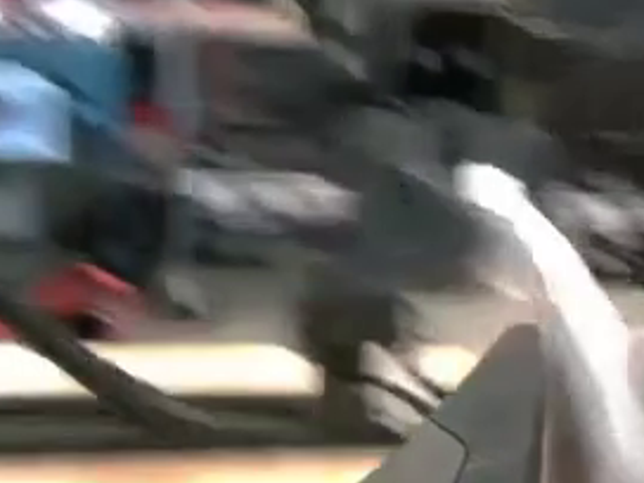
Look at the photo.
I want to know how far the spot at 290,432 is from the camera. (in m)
0.64
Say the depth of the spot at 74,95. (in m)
2.53
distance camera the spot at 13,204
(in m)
2.73
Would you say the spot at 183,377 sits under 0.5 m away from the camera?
no
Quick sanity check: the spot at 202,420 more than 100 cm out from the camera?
no
